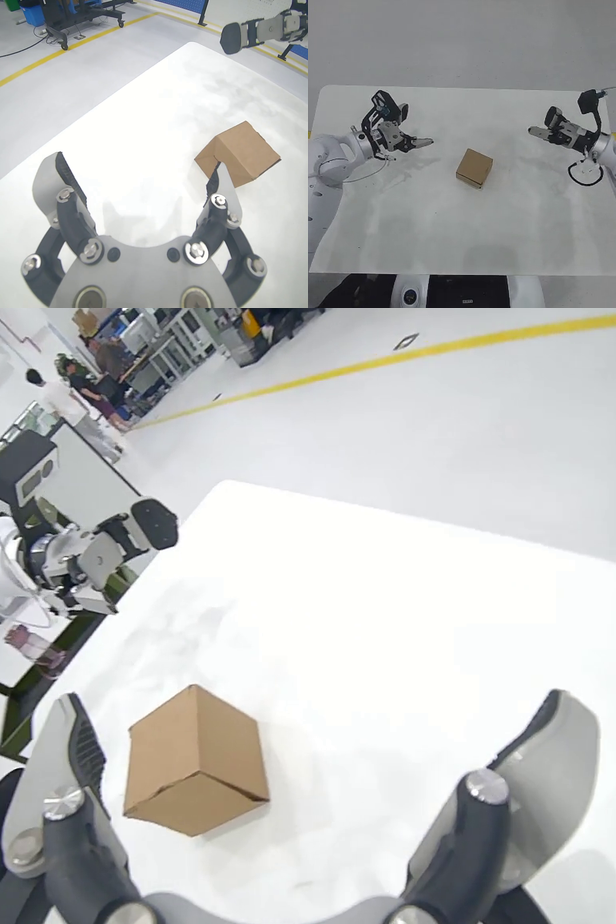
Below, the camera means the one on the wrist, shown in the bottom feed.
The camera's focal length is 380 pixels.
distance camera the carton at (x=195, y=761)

~266 millimeters

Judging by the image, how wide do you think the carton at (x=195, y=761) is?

~110 millimeters

